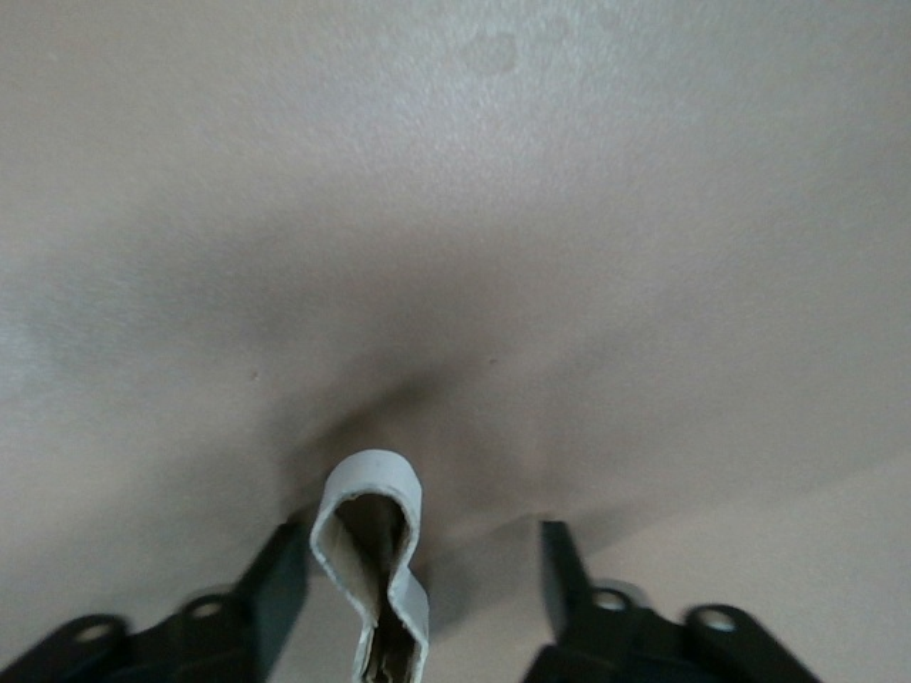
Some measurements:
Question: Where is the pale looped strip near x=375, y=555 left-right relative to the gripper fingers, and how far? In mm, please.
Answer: left 12

